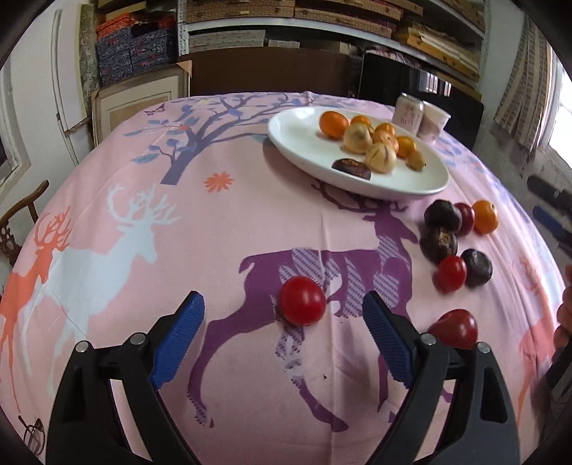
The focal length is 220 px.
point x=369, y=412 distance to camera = 9 centimetres
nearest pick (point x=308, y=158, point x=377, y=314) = point x=377, y=314
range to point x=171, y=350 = 7 centimetres
